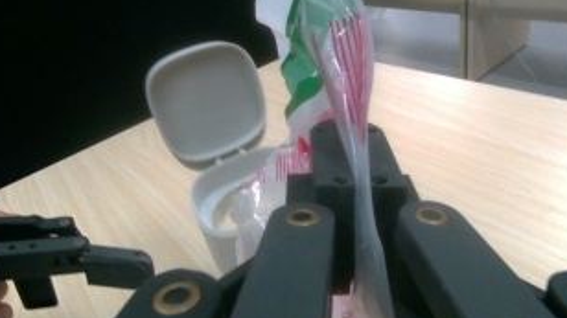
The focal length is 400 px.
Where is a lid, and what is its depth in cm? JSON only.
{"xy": [203, 87], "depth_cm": 26.4}
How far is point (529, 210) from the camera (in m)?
0.32
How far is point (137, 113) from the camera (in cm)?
75.2
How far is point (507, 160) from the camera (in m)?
0.38
